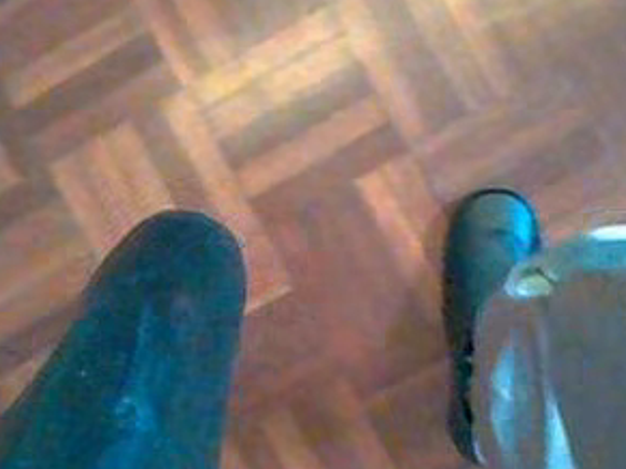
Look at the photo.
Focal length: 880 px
3D distance between the parquet floor seen at (334, 61) and the spot at (493, 149) = 14 centimetres.
3D distance between the spot at (274, 431) and the spot at (100, 143) = 26 centimetres.
3D distance between the spot at (336, 261) and the spot at (347, 31) = 17 centimetres.
